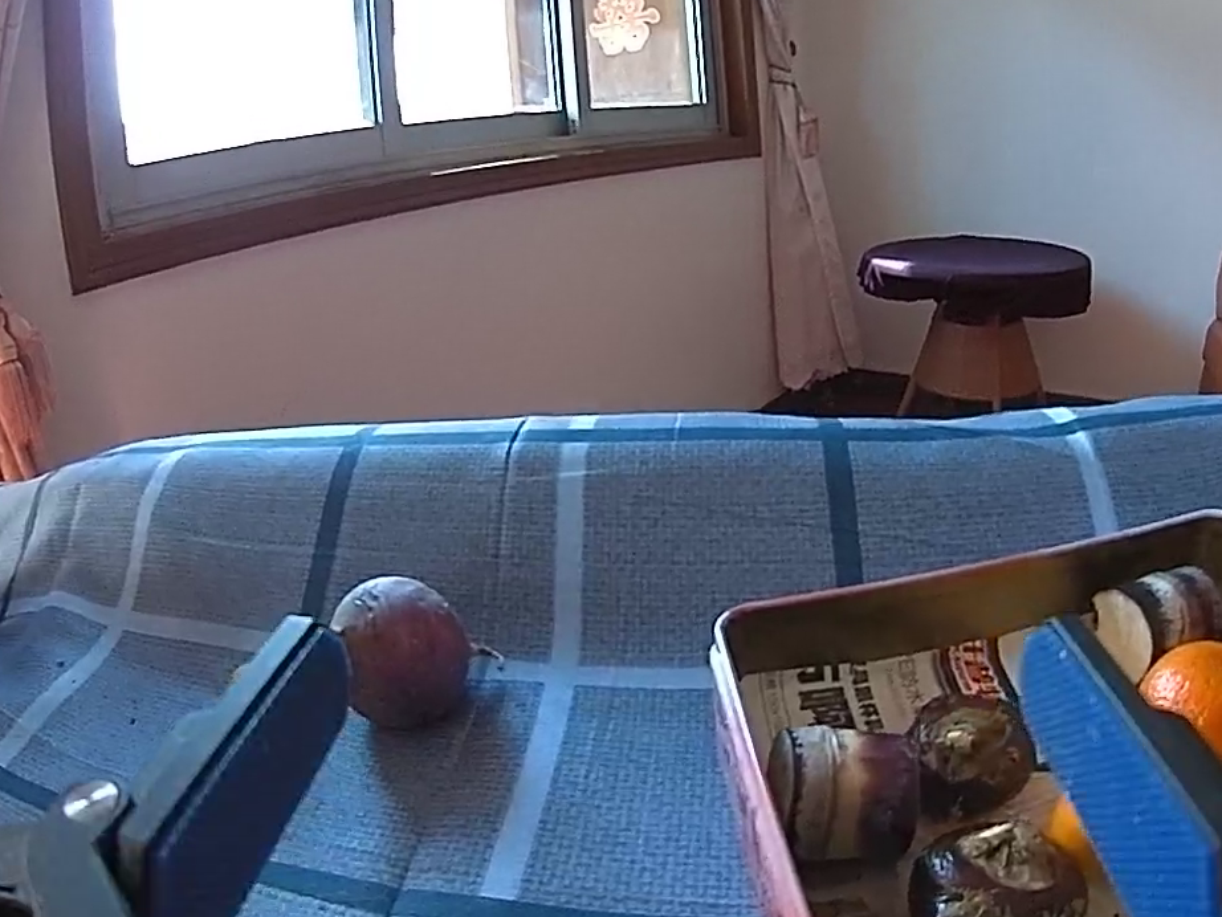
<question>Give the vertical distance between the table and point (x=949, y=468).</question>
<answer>5.2 cm.</answer>
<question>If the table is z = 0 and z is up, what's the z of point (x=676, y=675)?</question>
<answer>0.0 cm.</answer>
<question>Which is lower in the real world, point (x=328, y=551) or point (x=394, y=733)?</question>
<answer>Point (x=394, y=733).</answer>
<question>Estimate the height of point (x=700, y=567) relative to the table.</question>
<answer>2.7 cm.</answer>
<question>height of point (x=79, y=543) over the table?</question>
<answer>3.0 cm.</answer>
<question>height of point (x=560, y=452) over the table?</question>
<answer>6.0 cm.</answer>
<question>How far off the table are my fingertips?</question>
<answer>10.7 cm.</answer>
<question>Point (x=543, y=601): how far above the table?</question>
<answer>1.9 cm.</answer>
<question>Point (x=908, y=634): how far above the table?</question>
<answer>2.5 cm.</answer>
